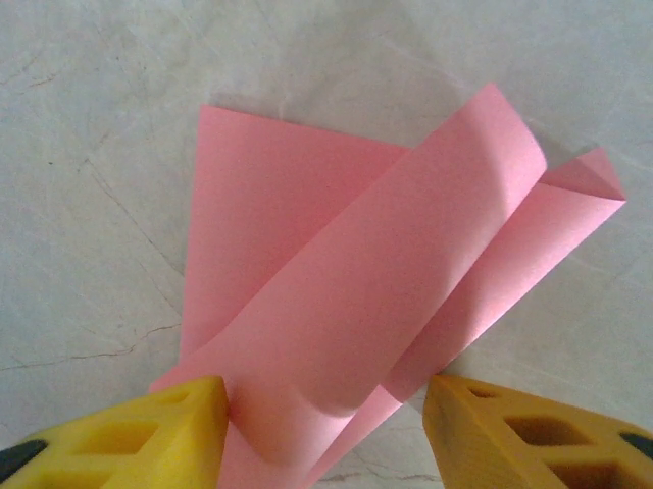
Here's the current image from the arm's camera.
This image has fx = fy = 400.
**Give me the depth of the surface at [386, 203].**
0.079 m, roughly.

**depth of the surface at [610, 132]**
0.067 m or so.

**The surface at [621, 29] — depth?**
Around 0.063 m.

